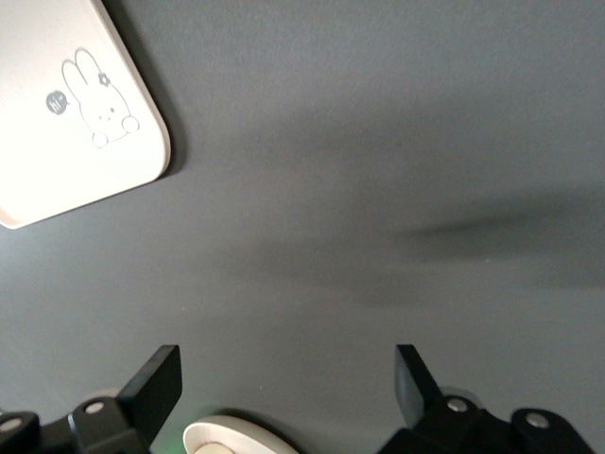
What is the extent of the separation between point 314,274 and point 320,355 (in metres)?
0.084

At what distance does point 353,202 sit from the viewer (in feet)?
0.729

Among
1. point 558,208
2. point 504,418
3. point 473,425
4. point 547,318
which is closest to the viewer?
point 473,425

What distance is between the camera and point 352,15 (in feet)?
0.565

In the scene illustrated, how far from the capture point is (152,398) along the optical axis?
0.415ft

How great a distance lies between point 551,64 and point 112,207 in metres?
0.325

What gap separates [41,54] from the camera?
0.261 m

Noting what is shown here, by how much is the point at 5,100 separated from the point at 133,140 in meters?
0.136

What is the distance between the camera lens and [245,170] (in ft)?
0.796

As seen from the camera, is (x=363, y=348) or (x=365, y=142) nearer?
(x=365, y=142)

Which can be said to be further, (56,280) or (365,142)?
(56,280)

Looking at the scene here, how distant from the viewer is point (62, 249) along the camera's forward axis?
393mm

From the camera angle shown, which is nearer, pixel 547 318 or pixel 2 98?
pixel 547 318

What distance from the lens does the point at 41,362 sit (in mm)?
609

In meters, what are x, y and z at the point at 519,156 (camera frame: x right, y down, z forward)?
(0.102, -0.034, 0.173)

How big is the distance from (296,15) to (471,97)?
95mm

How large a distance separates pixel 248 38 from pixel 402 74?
0.282ft

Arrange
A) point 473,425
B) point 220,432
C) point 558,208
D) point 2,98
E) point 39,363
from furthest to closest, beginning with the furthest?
1. point 39,363
2. point 220,432
3. point 2,98
4. point 558,208
5. point 473,425

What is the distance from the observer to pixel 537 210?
18.2cm

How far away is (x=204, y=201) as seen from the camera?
27.2 cm

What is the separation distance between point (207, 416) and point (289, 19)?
450mm

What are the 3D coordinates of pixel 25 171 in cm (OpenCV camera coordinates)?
(-26.3, -5.3, 34.1)

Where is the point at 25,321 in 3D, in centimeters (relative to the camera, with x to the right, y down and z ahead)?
(-41.8, 13.9, 54.2)
